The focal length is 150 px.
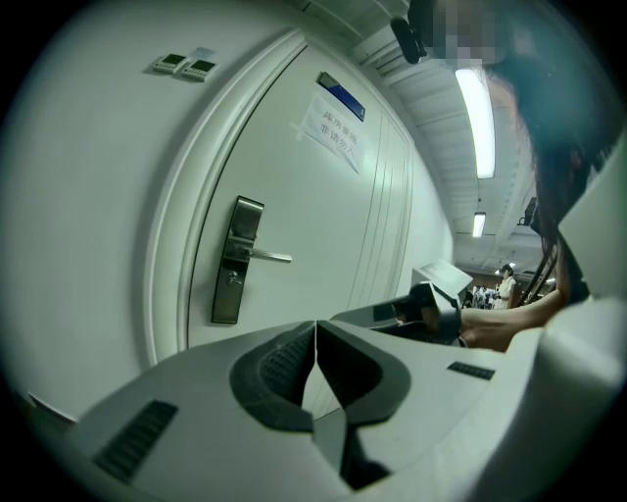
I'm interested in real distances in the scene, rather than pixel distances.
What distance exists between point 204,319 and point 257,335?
0.333 m

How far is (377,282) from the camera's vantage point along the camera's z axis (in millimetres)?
672

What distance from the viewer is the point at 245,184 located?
31.4cm

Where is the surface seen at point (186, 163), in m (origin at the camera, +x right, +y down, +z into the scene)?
(-0.265, -0.181, 0.223)

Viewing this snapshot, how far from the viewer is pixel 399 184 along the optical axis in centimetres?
72.1

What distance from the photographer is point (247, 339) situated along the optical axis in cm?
7.2

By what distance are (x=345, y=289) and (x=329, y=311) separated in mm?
101

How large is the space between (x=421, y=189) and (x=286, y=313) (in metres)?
1.256

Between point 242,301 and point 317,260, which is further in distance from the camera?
point 317,260

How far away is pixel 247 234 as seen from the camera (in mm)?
324

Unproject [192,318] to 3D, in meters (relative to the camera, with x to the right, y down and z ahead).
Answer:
(-0.287, 0.160, 0.272)

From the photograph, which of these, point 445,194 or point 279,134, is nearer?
point 279,134

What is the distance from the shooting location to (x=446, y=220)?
1618 millimetres

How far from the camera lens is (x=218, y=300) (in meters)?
0.300

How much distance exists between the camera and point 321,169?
42.9 cm

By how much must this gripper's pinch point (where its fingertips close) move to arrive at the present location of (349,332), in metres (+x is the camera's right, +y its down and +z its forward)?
(0.013, -0.003, -0.028)

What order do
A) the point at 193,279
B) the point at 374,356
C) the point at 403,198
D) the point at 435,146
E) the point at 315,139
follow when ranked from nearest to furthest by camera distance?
the point at 374,356, the point at 193,279, the point at 315,139, the point at 403,198, the point at 435,146

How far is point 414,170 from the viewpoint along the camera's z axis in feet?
2.830

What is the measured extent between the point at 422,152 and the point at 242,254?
159.7cm

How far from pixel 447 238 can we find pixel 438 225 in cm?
72.5

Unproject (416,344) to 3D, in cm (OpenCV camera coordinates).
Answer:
(5.5, 5.1, 6.2)

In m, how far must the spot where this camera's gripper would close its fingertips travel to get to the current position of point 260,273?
0.290

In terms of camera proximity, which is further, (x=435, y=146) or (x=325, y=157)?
(x=435, y=146)

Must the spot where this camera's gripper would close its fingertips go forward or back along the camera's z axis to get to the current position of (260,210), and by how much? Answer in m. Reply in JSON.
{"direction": "forward", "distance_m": 0.227}

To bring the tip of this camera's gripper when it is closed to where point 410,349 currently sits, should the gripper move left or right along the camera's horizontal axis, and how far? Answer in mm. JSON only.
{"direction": "right", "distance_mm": 41}

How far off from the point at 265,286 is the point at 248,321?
10.7 cm

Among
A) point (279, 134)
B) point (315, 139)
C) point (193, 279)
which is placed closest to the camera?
point (193, 279)
